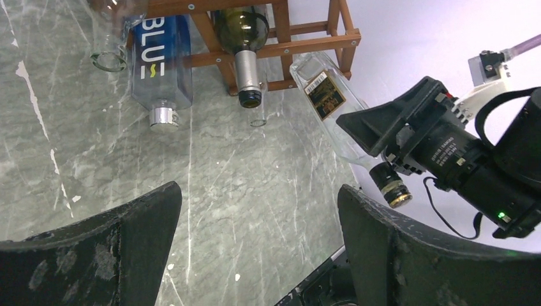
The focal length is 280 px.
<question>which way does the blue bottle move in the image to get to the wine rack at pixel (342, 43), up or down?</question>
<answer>up</answer>
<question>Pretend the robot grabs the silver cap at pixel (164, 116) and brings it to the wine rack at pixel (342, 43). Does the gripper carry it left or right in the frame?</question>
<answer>right</answer>
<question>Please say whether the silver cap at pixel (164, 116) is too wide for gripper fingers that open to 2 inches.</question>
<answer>no</answer>
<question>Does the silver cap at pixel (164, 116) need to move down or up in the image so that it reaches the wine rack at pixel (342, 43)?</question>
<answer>up</answer>
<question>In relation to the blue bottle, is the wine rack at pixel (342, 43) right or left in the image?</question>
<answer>right</answer>
